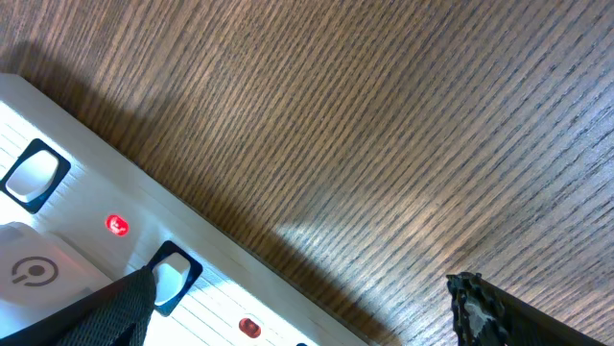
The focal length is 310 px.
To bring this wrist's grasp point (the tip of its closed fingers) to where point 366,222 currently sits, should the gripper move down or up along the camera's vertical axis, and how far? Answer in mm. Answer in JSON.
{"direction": "up", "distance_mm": 18}

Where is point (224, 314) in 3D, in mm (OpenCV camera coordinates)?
(-25, 46, 100)

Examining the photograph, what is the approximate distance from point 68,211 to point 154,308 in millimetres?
42

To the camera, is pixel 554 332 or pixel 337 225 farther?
pixel 337 225

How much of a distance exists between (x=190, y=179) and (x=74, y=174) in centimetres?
3.5

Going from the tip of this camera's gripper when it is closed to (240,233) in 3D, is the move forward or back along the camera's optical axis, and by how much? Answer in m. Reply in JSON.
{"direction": "forward", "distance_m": 0.019}

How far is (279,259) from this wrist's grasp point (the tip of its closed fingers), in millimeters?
21

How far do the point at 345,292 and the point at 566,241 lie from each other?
70mm

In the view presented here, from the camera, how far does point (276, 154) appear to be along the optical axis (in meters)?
0.105

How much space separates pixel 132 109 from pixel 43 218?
45mm

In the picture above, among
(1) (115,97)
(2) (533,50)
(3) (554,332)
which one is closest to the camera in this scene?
(3) (554,332)

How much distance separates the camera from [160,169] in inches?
4.49

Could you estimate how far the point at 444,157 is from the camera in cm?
9.4

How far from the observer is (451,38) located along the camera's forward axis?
8.7 cm

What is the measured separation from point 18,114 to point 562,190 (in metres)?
0.169

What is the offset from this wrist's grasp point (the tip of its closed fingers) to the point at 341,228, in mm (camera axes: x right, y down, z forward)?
(13, -16, 11)

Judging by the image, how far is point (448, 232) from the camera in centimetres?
10.0

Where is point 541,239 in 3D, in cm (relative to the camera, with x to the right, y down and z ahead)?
(7.3, 2.1, 9.4)

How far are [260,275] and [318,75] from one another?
70mm

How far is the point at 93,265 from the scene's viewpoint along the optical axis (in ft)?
0.316

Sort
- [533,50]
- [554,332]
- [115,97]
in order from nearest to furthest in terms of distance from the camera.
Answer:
[554,332], [533,50], [115,97]

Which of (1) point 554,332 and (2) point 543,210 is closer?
(1) point 554,332

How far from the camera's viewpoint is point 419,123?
94 mm

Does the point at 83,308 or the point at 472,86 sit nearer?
the point at 83,308

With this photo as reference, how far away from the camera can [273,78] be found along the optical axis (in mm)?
100

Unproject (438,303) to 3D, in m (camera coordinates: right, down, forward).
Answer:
(0.046, 0.045, 0.106)

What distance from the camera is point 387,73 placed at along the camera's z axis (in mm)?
93
